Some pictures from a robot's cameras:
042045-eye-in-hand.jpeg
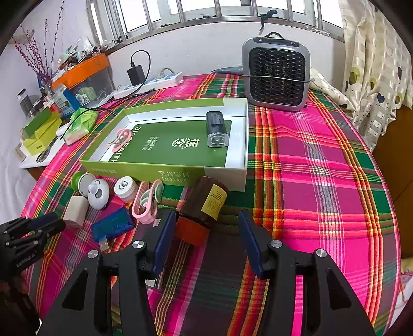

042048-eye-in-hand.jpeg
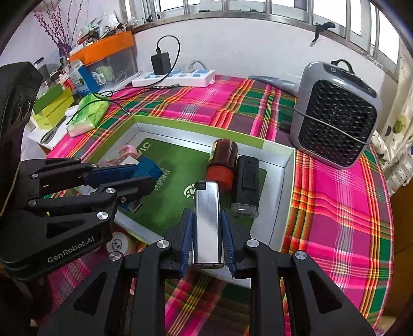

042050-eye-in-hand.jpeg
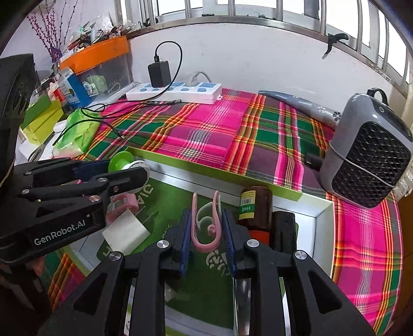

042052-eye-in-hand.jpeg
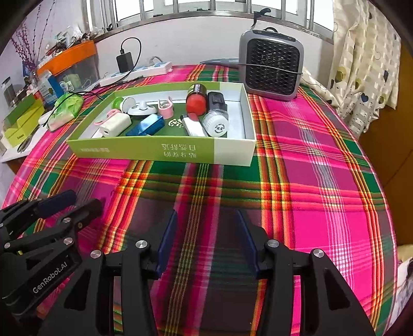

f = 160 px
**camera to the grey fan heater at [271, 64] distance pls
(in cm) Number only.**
21

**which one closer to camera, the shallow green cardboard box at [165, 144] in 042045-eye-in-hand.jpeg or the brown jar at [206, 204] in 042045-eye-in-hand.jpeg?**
brown jar

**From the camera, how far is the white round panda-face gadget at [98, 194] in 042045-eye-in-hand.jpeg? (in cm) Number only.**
16

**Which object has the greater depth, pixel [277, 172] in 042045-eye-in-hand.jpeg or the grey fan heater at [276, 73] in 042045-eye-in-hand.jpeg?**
grey fan heater at [276, 73] in 042045-eye-in-hand.jpeg

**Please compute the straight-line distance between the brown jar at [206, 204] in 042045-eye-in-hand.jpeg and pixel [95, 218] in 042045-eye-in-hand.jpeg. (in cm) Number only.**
15

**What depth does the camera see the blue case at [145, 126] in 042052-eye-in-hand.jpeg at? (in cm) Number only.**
19

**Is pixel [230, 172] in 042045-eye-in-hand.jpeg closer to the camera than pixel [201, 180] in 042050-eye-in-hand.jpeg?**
Yep

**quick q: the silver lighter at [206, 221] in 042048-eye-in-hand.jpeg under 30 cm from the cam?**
Yep

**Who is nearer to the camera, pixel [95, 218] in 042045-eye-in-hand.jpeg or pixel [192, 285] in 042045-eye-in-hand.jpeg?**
pixel [192, 285] in 042045-eye-in-hand.jpeg

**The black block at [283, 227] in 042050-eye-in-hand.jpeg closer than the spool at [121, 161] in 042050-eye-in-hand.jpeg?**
Yep

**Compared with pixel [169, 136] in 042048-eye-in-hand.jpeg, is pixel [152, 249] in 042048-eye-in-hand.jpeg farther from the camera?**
Nope

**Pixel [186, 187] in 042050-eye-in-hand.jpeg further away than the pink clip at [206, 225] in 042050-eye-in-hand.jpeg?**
Yep

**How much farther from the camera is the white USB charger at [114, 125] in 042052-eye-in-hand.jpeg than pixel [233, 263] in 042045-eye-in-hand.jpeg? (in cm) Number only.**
7

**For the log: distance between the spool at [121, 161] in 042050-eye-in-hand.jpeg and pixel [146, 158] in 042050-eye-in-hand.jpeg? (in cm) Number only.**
4

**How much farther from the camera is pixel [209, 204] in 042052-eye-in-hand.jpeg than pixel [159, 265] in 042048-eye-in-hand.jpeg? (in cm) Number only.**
7

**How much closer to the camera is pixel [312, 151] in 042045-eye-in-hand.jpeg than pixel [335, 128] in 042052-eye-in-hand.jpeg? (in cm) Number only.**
3

